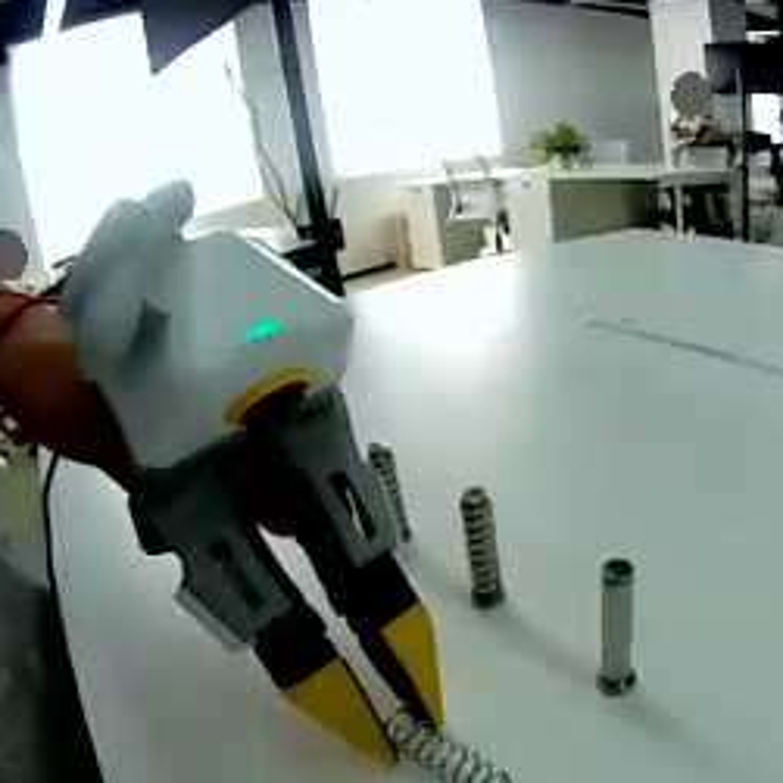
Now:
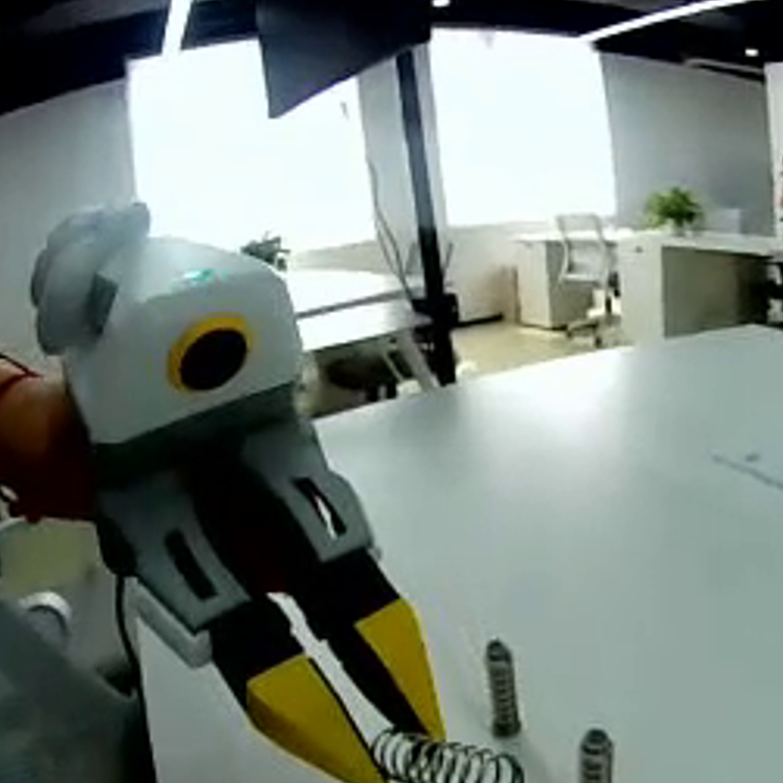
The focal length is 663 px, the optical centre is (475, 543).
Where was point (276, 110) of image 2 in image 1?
[154, 72]
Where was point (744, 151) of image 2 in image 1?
[630, 86]
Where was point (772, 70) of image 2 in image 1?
[656, 6]
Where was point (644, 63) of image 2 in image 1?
[525, 6]
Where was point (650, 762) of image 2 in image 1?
[543, 554]
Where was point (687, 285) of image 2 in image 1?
[577, 216]
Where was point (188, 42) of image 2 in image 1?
[68, 21]
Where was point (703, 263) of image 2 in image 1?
[592, 194]
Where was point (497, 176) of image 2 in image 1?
[381, 126]
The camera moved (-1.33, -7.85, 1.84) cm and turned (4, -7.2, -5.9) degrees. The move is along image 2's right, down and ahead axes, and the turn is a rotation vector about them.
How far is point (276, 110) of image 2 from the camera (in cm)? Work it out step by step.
Match in image 1: (154, 72)
Lens distortion: too large to triangulate
Depth by eye ≈ 102.9 cm
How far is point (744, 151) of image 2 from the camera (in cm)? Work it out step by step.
Match in image 1: (630, 86)
Lens distortion: too large to triangulate
Depth by eye ≈ 506.3 cm
